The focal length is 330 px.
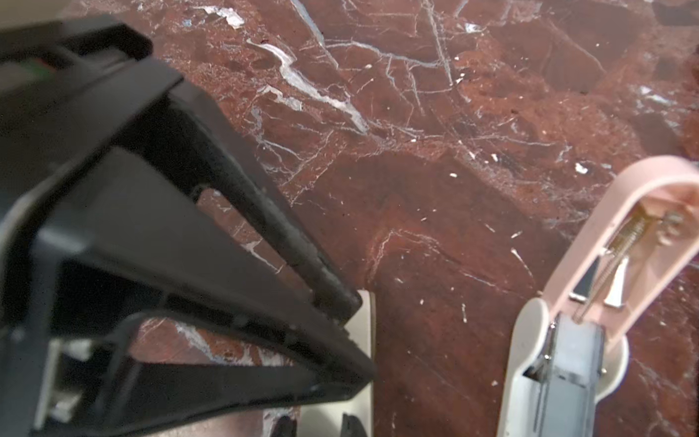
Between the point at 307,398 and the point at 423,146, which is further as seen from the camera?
the point at 423,146

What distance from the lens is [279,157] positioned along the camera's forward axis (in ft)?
0.656

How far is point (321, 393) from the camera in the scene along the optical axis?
0.088m

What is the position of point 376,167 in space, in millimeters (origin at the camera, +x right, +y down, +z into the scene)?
(14, -26, 195)

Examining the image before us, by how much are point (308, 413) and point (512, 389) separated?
0.081 m

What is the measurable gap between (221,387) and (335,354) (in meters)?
0.030

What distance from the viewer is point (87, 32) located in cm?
7.6

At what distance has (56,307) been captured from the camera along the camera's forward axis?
0.137ft

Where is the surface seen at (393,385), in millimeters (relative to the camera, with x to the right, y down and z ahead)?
(17, 65, 139)

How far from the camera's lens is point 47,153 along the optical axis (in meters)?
0.042

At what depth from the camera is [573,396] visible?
4.79 inches

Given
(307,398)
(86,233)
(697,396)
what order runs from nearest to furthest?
(86,233), (307,398), (697,396)

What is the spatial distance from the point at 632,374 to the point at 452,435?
0.076 m

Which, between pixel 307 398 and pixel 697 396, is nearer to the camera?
pixel 307 398

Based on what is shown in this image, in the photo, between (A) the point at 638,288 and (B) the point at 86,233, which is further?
(A) the point at 638,288

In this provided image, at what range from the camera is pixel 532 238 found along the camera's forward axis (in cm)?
17.3

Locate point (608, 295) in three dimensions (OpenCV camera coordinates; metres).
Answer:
(0.088, 0.025, 0.125)

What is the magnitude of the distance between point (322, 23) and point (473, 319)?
226mm

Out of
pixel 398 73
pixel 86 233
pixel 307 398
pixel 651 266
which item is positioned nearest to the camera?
pixel 86 233

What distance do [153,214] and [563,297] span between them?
131 millimetres

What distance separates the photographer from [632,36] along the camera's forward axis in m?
0.246

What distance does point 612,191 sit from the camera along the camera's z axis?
115mm

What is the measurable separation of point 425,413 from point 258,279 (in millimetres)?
106
